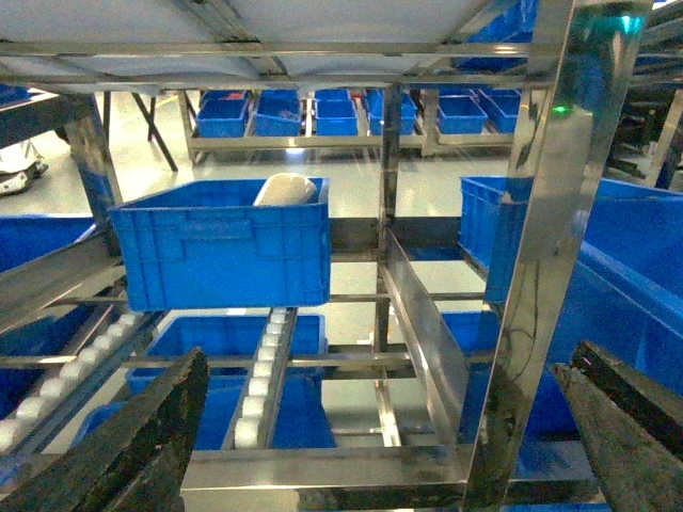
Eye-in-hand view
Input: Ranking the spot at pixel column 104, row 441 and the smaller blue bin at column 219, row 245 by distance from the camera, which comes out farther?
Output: smaller blue bin at column 219, row 245
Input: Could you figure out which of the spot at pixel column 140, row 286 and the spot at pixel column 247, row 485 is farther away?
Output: spot at pixel column 140, row 286
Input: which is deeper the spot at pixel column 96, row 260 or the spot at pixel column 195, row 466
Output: spot at pixel column 96, row 260
